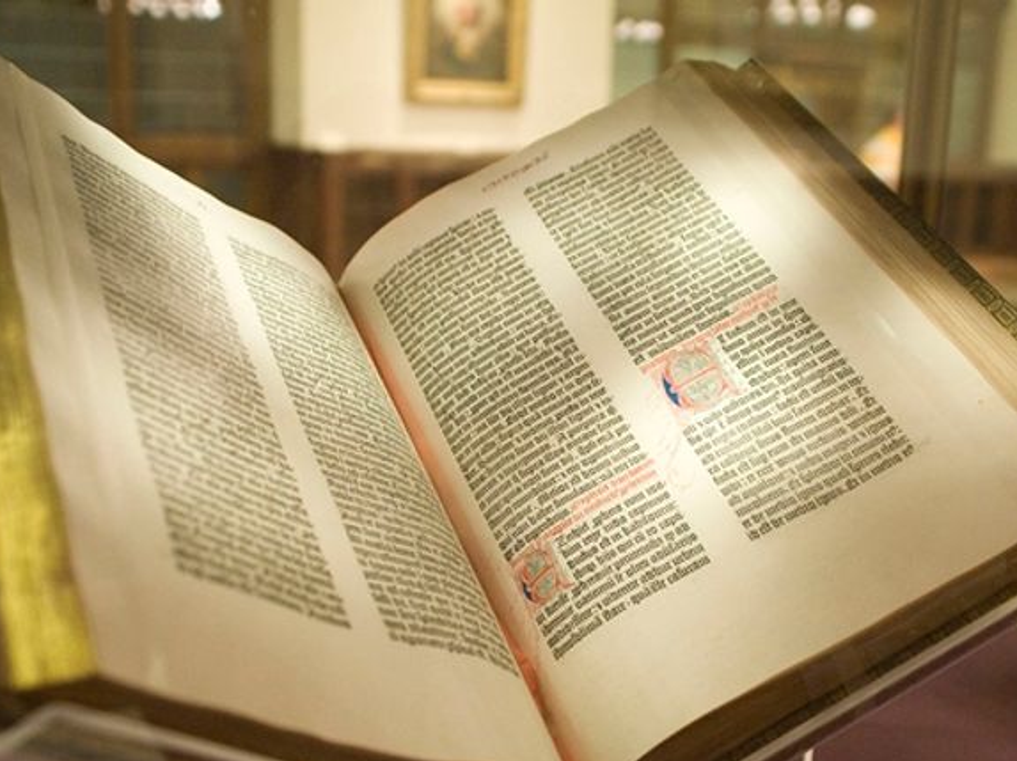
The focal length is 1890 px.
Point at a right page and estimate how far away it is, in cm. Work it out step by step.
Pixel: (696, 428)
Opposite edges: (469, 180), (895, 641)
Size in the image = √((895 - 469)² + (641 - 180)²) = 628 px
Real size ≈ 31.2 cm
Depth = focal length · real size / size in the image = 1890 · 31.2 / 628 = 93.9 cm
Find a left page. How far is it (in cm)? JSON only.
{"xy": [240, 463], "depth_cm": 82.9}
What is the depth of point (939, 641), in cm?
83.3
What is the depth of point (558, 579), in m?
0.919
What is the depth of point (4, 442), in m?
0.726
